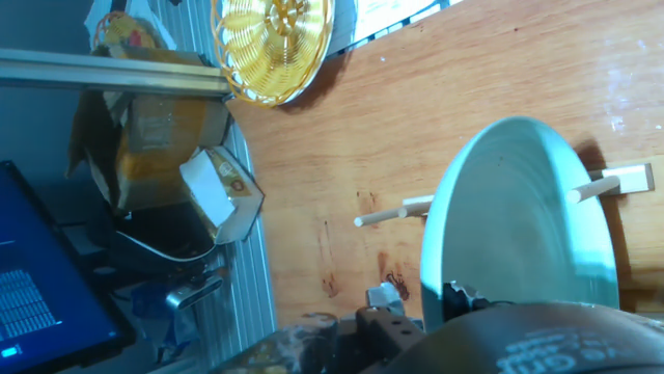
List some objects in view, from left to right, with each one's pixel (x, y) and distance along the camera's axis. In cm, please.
- black computer monitor: [53, 317]; 57.4 cm
- yellow wicker basket: [118, 27]; 82.5 cm
- cardboard box: [160, 134]; 62.6 cm
- cardboard box: [227, 202]; 62.4 cm
- yellow wicker basket: [268, 52]; 59.3 cm

